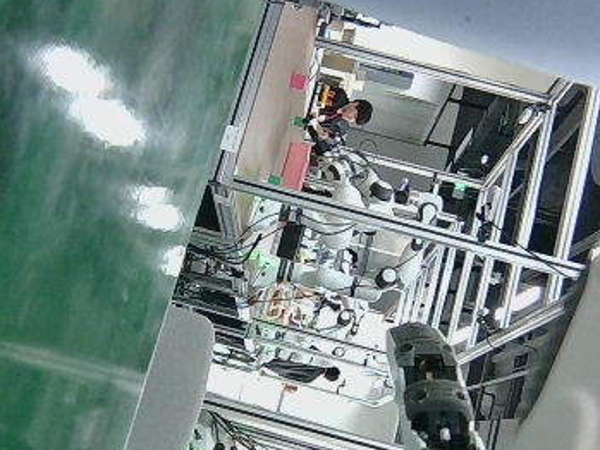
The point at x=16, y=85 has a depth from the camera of 11.6 centimetres.
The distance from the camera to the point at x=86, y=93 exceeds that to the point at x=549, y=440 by 6.7 centimetres.
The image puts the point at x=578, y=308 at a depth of 8.6 centimetres.
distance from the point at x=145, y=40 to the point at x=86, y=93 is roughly 3.5 centimetres
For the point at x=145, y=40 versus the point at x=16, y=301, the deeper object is the point at x=145, y=40.
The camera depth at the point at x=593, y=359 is 8.2 centimetres.
